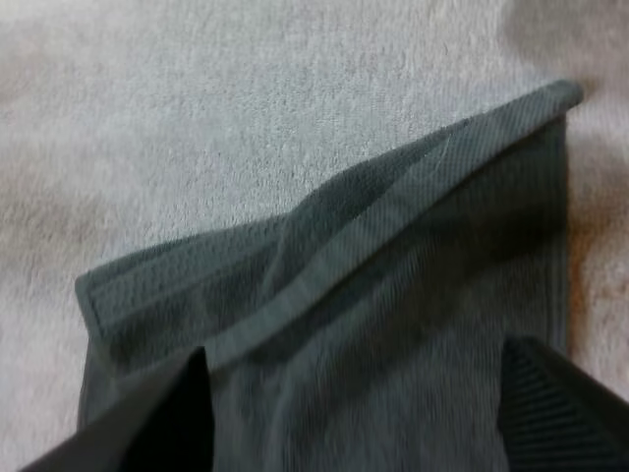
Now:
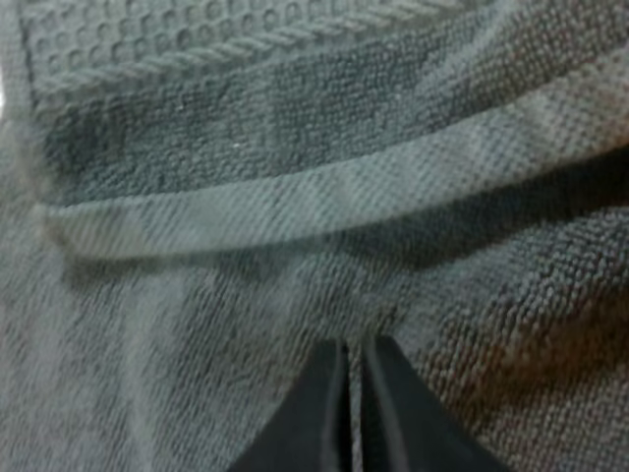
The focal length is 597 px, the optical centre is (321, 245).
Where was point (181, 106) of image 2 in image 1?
[167, 316]
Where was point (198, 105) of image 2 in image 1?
[174, 314]
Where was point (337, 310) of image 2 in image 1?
[252, 393]
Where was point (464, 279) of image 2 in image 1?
[298, 363]
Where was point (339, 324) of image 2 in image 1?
[254, 400]
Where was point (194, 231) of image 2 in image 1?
hidden
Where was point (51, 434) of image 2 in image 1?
out of view
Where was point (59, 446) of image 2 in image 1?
out of view
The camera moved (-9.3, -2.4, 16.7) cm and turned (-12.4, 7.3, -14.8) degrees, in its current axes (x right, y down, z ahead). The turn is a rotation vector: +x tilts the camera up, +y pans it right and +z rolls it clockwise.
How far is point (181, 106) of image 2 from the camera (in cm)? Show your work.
Match in image 1: (167, 316)
Lens distortion: small
Corrected for the turn = (167, 316) rotated by (12.4, -7.3, 14.8) degrees = (85, 134)
Disparity in x = 85 - 181 = -96 px
Pixels from centre = 85 - 321 = -236 px
Depth = (focal length × move right - pixels from centre × move ahead) / disparity = (597 × (-9.3) - (-236) × 16.7) / (-96) = (-5552.1 - (-3941.2)) / (-96) = -1610.9 / (-96) = 16.8 cm
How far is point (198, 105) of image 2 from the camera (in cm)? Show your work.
Match in image 1: (174, 314)
Lens distortion: small
Corrected for the turn = (174, 314) rotated by (12.4, -7.3, 14.8) degrees = (93, 134)
Disparity in x = 93 - 198 = -105 px
Pixels from centre = 93 - 321 = -228 px
Depth = (focal length × move right - pixels from centre × move ahead) / disparity = (597 × (-9.3) - (-228) × 16.7) / (-105) = (-5552.1 - (-3807.6)) / (-105) = -1744.5 / (-105) = 16.6 cm
